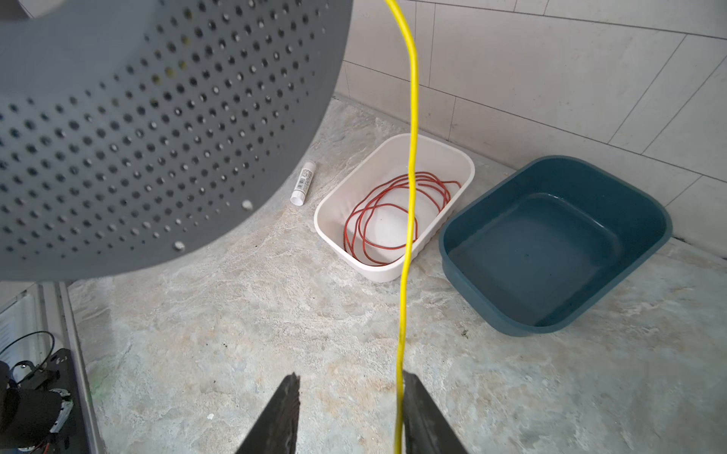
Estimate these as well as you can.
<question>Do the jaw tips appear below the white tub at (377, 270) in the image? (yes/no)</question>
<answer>Yes</answer>
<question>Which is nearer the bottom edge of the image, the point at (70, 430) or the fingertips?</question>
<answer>The point at (70, 430)</answer>
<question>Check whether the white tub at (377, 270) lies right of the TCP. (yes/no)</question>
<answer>Yes</answer>
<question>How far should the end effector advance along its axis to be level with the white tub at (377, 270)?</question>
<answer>About 21.8 centimetres</answer>
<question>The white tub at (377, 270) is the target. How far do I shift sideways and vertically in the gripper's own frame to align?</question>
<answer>Right: 3.8 centimetres and down: 8.9 centimetres</answer>
